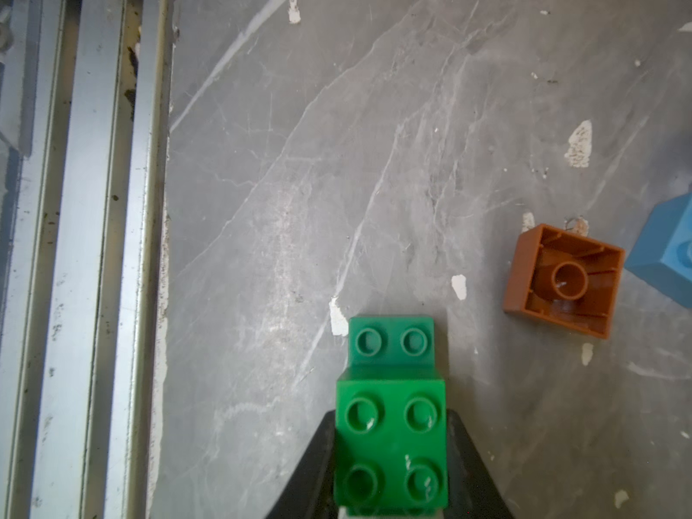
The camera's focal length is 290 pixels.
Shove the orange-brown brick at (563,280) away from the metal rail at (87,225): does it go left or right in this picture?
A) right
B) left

A) right

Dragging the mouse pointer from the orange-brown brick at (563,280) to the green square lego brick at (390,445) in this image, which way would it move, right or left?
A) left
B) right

A) left

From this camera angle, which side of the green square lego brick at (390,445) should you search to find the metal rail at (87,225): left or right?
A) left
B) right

A) left

